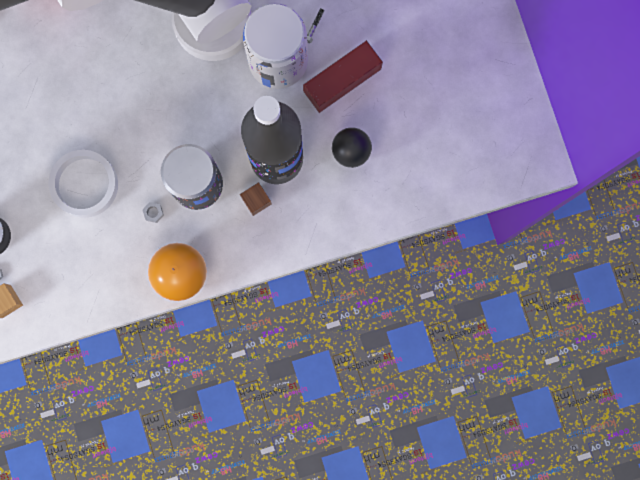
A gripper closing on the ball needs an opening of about 0.2 feet.
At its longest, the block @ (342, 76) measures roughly 0.4 feet.
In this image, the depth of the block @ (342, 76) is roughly 4.9 feet.
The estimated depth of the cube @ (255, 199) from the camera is 4.9 feet.
